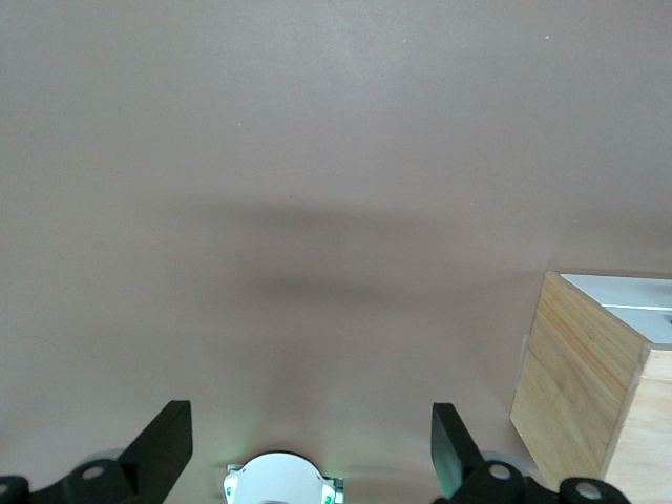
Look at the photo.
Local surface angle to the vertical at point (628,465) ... 88 deg
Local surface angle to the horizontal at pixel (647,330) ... 89 deg
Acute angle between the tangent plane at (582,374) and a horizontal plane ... 90 deg
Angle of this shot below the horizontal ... 71 deg
